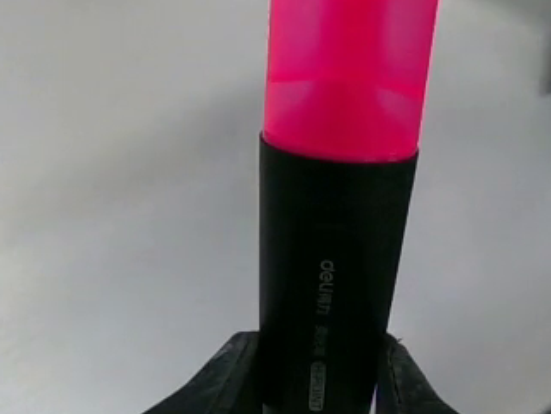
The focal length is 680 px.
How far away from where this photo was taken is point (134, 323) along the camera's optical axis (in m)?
0.277

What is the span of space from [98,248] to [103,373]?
1.98 inches

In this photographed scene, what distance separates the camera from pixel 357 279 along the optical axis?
122mm

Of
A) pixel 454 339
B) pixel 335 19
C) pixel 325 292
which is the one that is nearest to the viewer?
pixel 335 19

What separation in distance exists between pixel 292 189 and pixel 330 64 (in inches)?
0.88

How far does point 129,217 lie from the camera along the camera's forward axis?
10.94 inches

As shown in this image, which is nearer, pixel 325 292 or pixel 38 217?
pixel 325 292

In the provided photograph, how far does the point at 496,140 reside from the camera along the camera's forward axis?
34.0 cm

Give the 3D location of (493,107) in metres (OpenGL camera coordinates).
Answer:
(0.111, 0.051, -0.340)

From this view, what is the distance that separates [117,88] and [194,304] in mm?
92

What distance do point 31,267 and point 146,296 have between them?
0.146 feet

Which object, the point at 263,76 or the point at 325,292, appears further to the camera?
the point at 263,76

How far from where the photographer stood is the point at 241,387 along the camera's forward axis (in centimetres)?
11.1

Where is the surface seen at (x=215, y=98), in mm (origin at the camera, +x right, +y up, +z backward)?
(-24, 44, -291)

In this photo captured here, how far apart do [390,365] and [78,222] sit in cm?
18.2

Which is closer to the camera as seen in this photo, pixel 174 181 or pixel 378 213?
pixel 378 213

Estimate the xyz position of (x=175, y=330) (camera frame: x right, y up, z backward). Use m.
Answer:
(-0.041, -0.052, -0.283)

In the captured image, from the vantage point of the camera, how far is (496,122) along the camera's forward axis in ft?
1.115

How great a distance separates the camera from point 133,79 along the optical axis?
27.9 cm

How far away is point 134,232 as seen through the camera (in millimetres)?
278

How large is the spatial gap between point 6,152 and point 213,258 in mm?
88

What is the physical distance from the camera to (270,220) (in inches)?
4.78

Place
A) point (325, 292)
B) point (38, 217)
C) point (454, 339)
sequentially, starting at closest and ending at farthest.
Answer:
point (325, 292)
point (38, 217)
point (454, 339)
